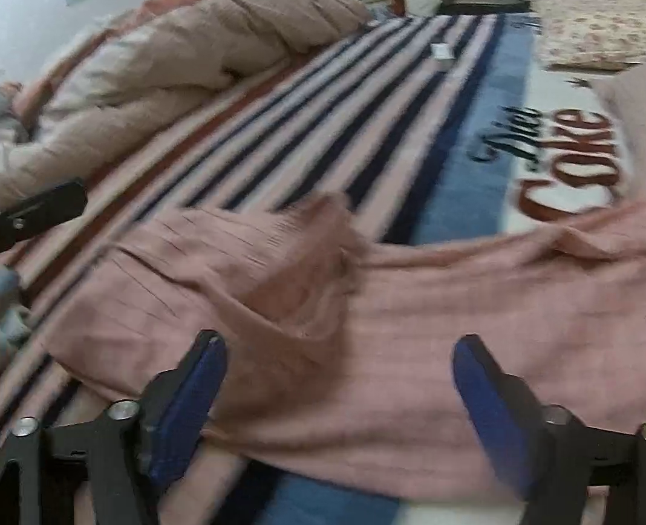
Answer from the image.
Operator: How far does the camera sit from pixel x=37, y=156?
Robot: 518 millimeters.
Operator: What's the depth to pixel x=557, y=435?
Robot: 63 millimeters.
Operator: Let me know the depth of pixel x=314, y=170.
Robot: 420 millimeters.
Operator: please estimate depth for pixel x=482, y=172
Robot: 331 millimeters.
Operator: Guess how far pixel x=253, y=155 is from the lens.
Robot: 493 millimeters.
